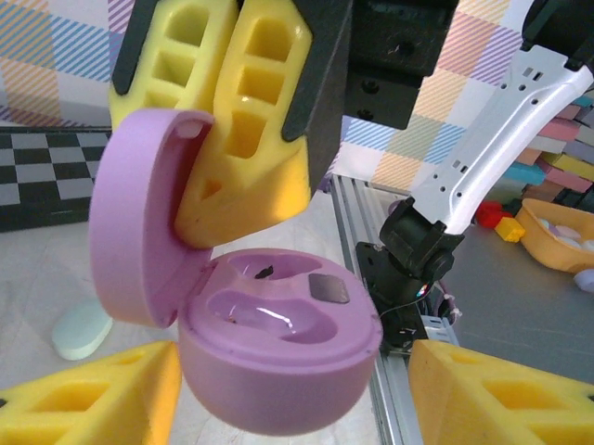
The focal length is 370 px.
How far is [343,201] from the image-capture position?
0.689 metres

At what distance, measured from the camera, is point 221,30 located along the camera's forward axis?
0.282 ft

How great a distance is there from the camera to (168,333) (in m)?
0.383

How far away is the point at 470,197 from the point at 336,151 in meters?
0.315

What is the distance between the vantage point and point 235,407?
77mm

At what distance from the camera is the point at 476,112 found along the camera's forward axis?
0.693 m

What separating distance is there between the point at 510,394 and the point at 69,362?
14.76 inches

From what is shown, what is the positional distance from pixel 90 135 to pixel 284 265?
557mm

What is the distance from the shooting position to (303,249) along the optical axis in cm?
55.1

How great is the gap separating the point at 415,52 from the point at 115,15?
0.624 m

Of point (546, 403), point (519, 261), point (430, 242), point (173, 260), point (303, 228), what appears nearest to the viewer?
point (546, 403)

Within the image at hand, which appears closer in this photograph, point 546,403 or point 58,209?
point 546,403

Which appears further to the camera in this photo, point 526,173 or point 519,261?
point 526,173

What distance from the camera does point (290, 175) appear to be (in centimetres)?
8.8

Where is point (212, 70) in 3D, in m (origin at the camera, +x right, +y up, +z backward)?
(-0.019, 0.037, -0.087)

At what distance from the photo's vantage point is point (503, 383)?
7.0 cm

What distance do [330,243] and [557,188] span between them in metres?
0.626

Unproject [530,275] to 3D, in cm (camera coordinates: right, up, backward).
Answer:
(43.8, -9.6, -66.2)

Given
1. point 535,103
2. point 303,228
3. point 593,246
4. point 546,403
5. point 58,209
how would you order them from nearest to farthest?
1. point 546,403
2. point 535,103
3. point 58,209
4. point 303,228
5. point 593,246

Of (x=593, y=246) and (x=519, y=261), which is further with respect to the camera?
(x=593, y=246)

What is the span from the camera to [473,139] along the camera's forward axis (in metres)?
0.372

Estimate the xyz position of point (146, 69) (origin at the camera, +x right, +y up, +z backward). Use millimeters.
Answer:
(-36, 38, -89)

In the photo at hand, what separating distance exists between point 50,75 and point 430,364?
762 millimetres
